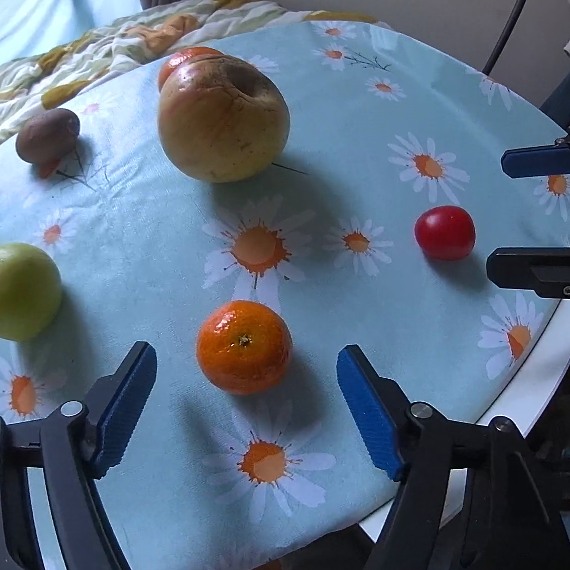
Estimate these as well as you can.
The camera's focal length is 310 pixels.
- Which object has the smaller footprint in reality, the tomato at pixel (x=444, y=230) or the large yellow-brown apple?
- the tomato
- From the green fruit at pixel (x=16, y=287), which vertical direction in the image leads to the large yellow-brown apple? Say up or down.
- up
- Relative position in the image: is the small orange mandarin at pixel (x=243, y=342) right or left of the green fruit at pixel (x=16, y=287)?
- right
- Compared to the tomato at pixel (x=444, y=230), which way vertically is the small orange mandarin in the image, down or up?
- down
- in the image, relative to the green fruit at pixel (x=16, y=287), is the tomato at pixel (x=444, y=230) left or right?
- right
